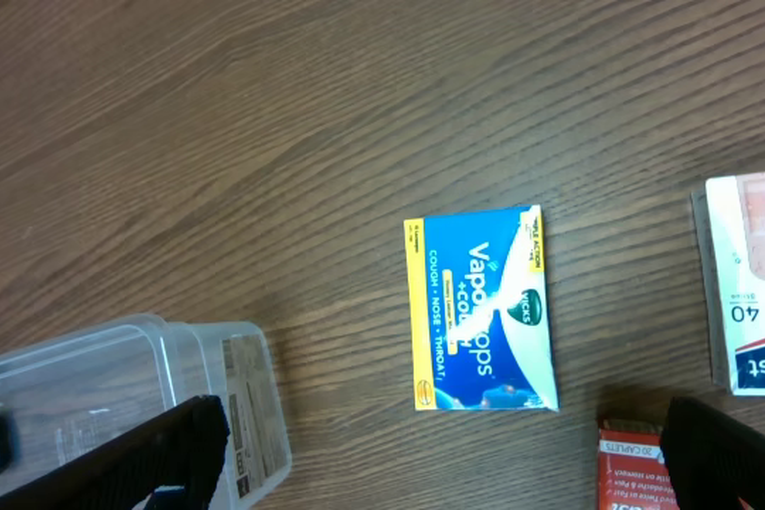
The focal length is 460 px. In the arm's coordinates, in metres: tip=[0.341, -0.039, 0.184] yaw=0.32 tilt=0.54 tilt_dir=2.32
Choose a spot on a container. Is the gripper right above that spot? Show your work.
Container: pixel (78, 387)
Spot straight below the gripper: (510, 333)
Offset right in the image ≈ -0.350 m
Offset up in the image ≈ -0.062 m
Image right, in the arm's axes = (cos(yaw), sin(yaw)) = (cos(0.32), sin(0.32)) = (0.949, 0.315)
Image up, in the arm's axes = (-sin(yaw), cos(yaw)) = (-0.315, 0.949)
Move = offset right * image right + offset up * image up = -0.350 * (0.949, 0.315) + (-0.062) * (-0.315, 0.949) = (-0.313, -0.169) m
Goal = tip + move = (0.341, -0.039) + (-0.313, -0.169) = (0.028, -0.208) m
Distance to move = sqrt((-0.313)^2 + (-0.169)^2) = 0.356 m
Lined up (within 0.02 m)? 0.356 >= 0.02, so no
